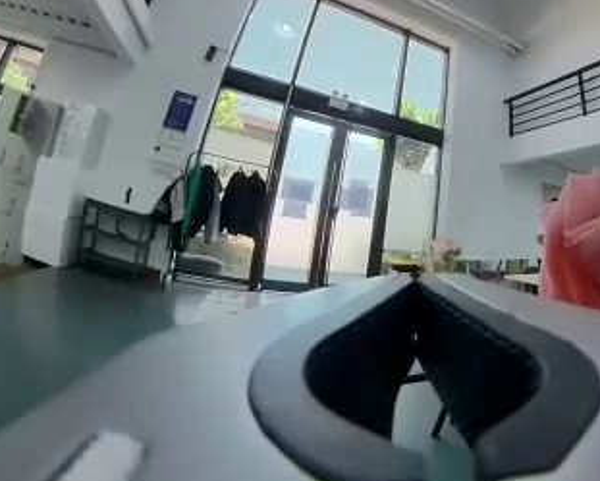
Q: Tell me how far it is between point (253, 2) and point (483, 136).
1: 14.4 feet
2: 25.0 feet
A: 1: 14.4 feet
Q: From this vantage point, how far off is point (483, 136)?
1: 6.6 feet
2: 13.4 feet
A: 2: 13.4 feet
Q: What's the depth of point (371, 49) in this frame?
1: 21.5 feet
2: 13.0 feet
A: 2: 13.0 feet
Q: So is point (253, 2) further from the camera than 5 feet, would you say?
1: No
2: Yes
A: 2: Yes
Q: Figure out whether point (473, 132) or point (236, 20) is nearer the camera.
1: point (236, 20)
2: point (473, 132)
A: 1: point (236, 20)
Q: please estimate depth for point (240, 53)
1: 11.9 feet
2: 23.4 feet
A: 1: 11.9 feet
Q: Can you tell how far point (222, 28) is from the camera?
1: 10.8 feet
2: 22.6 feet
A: 1: 10.8 feet
